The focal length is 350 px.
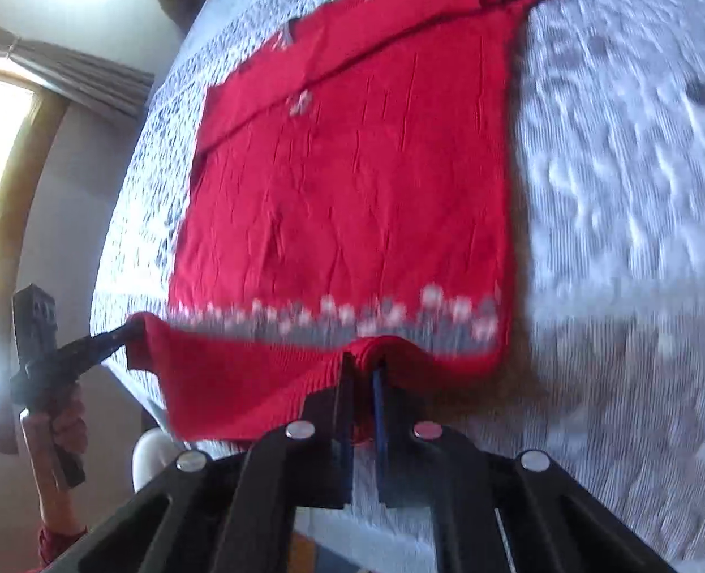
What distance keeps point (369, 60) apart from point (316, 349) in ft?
0.857

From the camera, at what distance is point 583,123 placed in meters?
0.147

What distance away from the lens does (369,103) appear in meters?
0.261

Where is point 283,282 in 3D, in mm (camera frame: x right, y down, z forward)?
(-55, -3, 274)

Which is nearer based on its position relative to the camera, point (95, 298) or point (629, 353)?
point (629, 353)

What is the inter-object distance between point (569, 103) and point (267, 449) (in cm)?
22.1

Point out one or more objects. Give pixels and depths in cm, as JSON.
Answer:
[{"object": "sweater", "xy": [348, 179], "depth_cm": 25.4}]

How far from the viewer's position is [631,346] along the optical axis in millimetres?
121

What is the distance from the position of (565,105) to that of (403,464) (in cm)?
20.3

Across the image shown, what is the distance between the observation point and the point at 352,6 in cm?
32.9

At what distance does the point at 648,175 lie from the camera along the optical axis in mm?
120

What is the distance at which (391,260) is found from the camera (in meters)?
0.214

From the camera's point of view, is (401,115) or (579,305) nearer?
(579,305)

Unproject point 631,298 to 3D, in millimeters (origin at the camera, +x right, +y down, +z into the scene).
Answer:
(130, 6, 124)

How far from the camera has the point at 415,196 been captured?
212 millimetres

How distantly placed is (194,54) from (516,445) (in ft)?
3.380

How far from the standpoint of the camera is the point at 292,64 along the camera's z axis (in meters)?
0.358

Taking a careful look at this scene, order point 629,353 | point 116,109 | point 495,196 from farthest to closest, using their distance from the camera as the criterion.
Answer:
point 116,109 > point 495,196 > point 629,353
